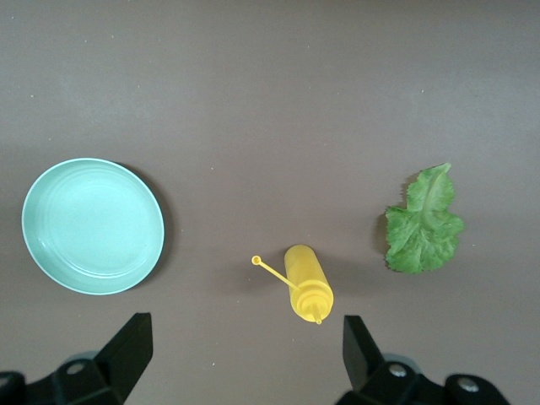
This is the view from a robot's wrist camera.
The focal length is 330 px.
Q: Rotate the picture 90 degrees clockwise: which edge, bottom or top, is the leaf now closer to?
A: bottom
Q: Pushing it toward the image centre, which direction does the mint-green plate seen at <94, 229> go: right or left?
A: right
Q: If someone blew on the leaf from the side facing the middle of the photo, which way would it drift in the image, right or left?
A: right
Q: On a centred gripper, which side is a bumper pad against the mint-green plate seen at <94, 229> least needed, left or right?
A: right
